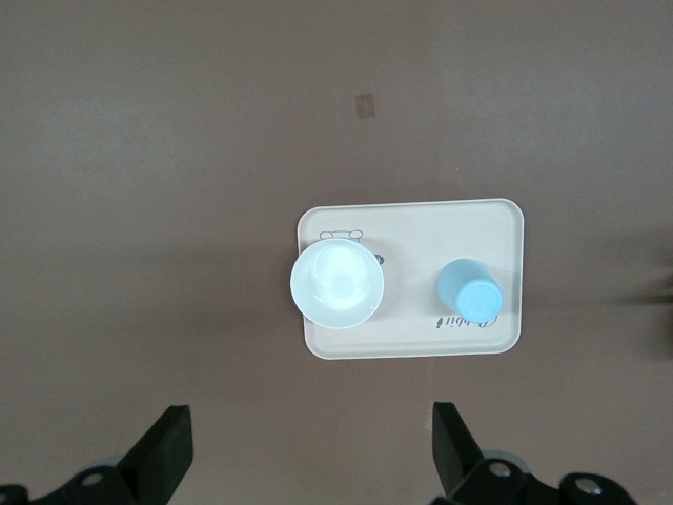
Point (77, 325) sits 60.1 cm from the camera.
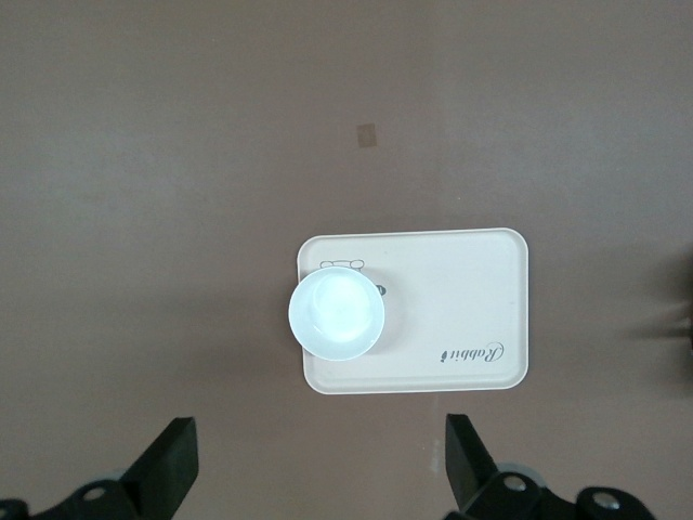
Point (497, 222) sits 55.4 cm from the camera.
